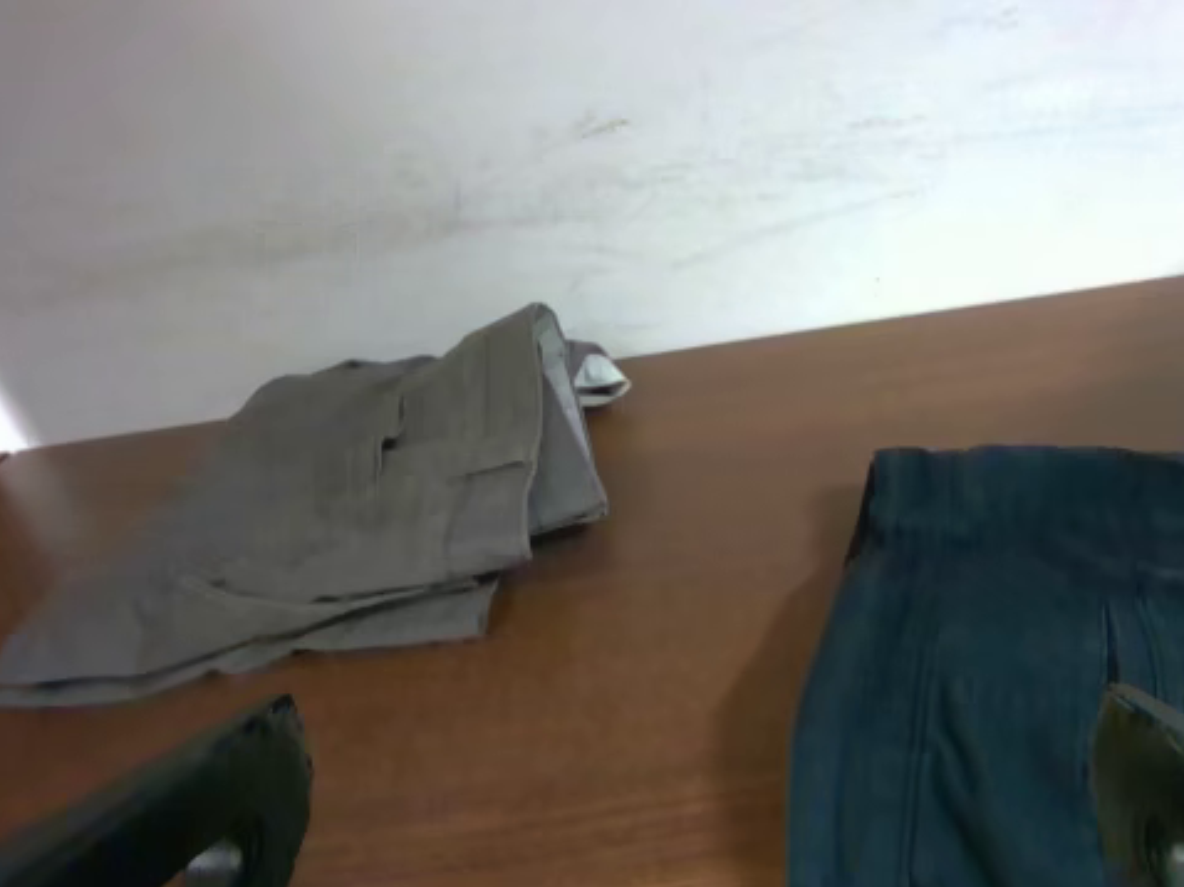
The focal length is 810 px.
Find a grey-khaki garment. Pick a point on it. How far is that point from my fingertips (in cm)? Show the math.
Where the fingertips would meet: at (695, 732), depth ≈ 9.5 cm
Grey-khaki garment: at (380, 484), depth ≈ 43.0 cm
Forward = object depth − fingertip depth = 43.0 − 9.5 = 33.5 cm
Right of the fingertips ≈ -17.2 cm
Down from the fingertips ≈ -1.4 cm
Straight-line distance = √(forward² + right² + down²) = √(33.5² + (-17.2)² + (-1.4)²) = 37.7 cm
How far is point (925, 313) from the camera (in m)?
0.619
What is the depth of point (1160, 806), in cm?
8.1
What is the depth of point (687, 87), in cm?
54.0
